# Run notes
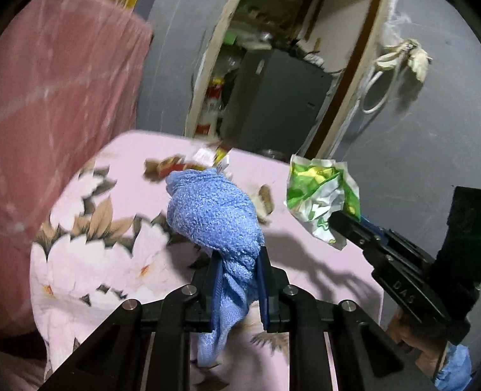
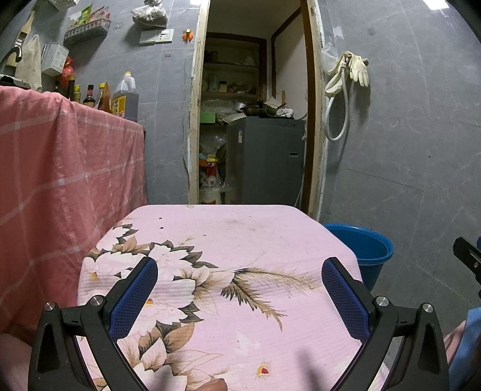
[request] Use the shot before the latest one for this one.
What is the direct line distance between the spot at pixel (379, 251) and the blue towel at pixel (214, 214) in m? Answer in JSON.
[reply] {"answer_m": 0.122}
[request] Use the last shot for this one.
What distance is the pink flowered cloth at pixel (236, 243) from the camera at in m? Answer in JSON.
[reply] {"answer_m": 0.321}
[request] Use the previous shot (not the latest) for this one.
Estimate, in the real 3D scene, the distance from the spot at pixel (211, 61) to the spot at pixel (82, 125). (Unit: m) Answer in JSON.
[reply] {"answer_m": 0.564}
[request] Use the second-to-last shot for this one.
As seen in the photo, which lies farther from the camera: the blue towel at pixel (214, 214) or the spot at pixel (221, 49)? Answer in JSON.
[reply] {"answer": "spot at pixel (221, 49)"}
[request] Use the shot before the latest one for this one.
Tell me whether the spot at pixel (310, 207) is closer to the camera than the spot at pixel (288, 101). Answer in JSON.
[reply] {"answer": true}
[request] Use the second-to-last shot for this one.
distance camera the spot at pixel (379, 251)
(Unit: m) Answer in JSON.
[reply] {"answer_m": 0.113}
